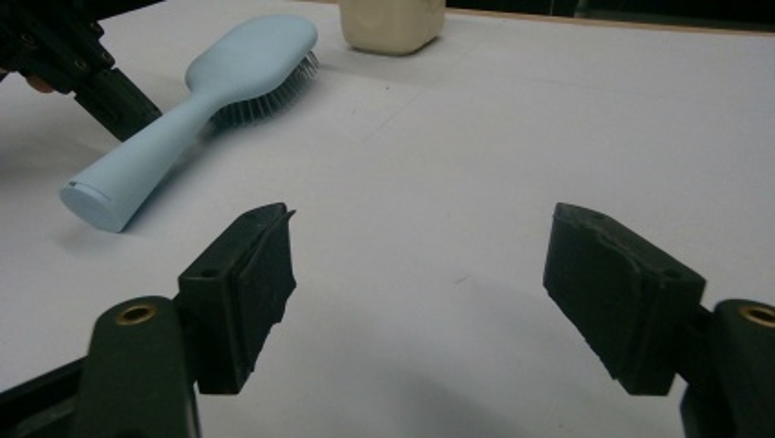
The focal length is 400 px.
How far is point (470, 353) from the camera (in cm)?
13.6
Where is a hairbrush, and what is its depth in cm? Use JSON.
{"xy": [227, 75], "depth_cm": 24.8}
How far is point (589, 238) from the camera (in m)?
0.085
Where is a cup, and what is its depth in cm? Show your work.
Pixel: (393, 24)
Edge pixels: (342, 28), (441, 28)
Size in the image = 441 - 342 = 99 px
True size ~ 9.0 cm
Distance = focal length * true size / size in the image = 400 * 9.0 / 99 = 36.4 cm
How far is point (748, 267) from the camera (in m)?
0.156
